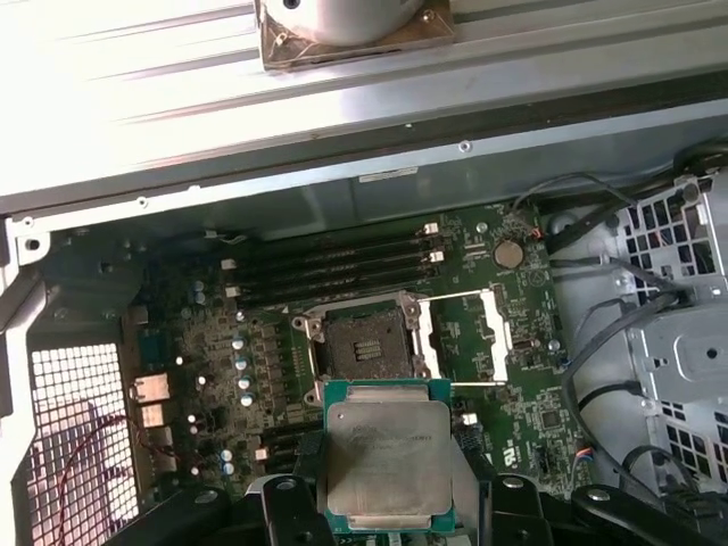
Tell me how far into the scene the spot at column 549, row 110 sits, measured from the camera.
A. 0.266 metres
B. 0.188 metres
B.
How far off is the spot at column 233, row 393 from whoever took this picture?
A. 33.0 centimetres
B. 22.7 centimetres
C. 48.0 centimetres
A.
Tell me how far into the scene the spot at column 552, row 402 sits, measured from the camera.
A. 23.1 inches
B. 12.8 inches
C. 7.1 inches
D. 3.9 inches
B.
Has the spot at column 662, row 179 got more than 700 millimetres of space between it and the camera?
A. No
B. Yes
A.
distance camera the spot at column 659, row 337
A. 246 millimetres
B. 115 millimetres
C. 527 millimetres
A.
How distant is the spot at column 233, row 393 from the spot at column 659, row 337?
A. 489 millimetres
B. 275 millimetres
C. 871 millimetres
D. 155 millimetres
B.
